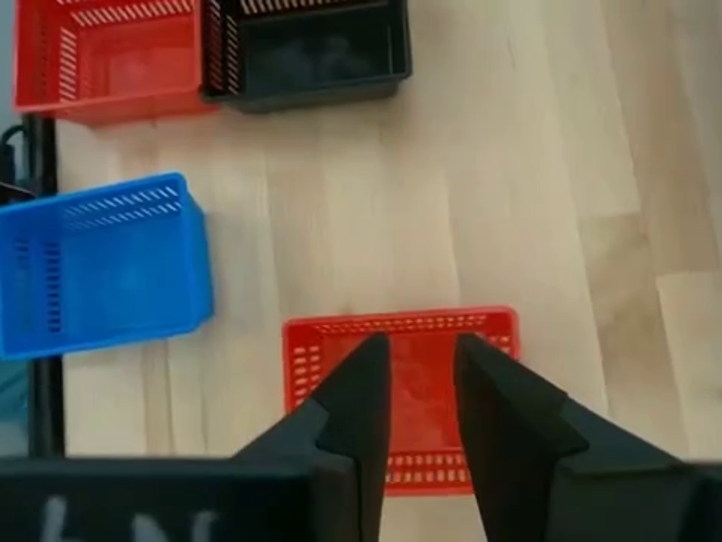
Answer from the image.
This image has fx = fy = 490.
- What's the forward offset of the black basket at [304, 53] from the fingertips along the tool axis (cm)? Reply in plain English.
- The black basket at [304, 53] lies ahead of the gripper tips, along the gripper axis, by 34 centimetres.
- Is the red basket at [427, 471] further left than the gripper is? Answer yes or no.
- no
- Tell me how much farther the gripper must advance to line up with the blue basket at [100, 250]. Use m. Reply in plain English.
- The fingertips would draw level with the blue basket at [100, 250] after a forward move of 0.28 metres.
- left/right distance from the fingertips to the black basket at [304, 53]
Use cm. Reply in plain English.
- The left-right offset of the black basket at [304, 53] with respect to the end effector is 7 centimetres to the left.
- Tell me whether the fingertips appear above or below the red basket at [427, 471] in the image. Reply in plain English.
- The fingertips appear above the red basket at [427, 471] in the image.
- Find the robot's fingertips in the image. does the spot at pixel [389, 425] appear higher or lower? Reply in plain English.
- In the image, the spot at pixel [389, 425] appears lower than the robot's fingertips.
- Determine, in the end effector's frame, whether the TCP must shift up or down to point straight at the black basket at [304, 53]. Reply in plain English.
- For pointing at the black basket at [304, 53], the required vertical shift in the tool frame is up.
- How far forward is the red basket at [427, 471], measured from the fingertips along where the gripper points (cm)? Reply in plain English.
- Measured along the approach axis, the fingertips are short of the red basket at [427, 471] by 17 centimetres.
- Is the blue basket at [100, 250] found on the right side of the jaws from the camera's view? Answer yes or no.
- no
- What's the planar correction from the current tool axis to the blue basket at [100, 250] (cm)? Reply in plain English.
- The in-plane displacement from the gripper axis to the blue basket at [100, 250] amounts to 24 centimetres to the left and 7 centimetres down.
